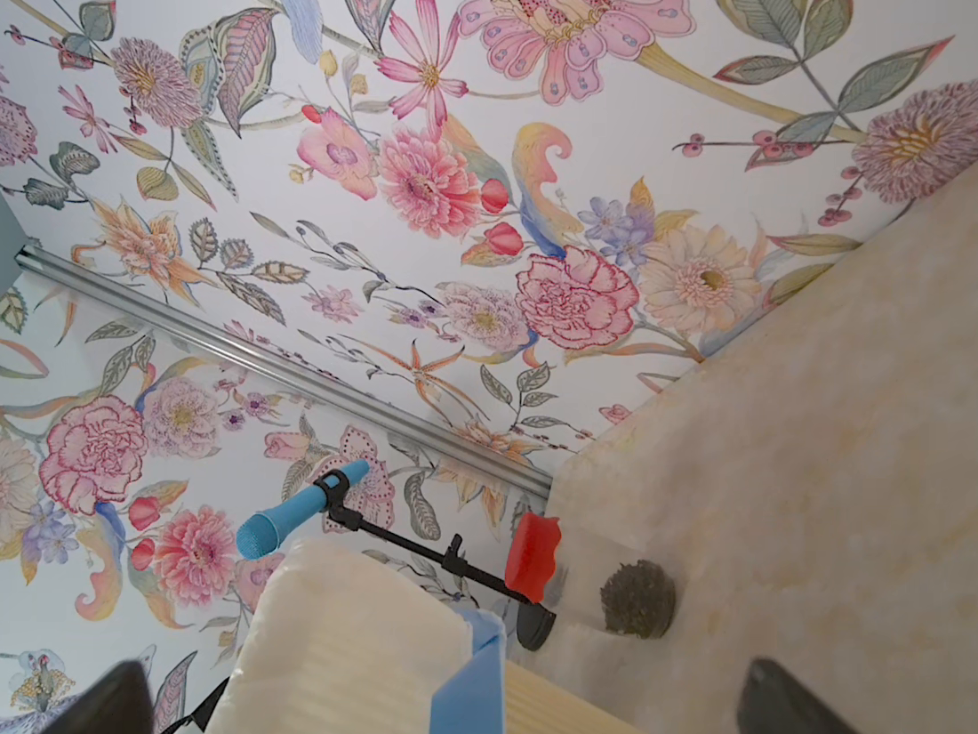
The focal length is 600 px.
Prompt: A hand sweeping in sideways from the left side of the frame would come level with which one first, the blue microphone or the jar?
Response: the blue microphone

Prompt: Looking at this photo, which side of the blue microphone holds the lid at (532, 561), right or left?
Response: right

